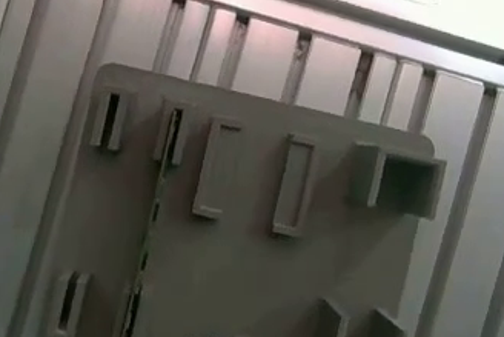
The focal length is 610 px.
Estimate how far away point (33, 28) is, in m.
0.369
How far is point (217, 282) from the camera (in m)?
0.359
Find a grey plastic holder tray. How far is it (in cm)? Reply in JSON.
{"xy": [229, 214], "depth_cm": 35.9}
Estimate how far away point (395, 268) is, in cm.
36.0
